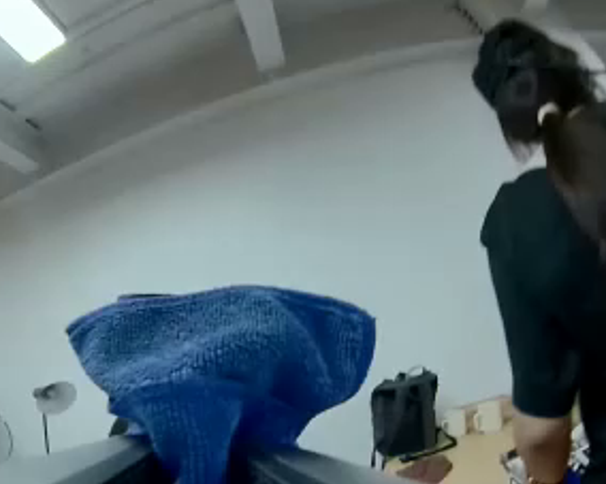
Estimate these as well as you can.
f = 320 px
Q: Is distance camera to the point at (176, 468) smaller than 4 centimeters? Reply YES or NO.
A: NO
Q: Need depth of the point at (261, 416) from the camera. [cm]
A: approx. 9.2 centimeters
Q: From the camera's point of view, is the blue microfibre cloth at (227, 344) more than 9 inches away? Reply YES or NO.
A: NO
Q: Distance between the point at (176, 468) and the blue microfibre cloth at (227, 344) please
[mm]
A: approx. 40 millimeters
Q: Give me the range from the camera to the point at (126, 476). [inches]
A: approx. 2.4 inches
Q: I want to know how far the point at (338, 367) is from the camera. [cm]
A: approx. 10.4 centimeters
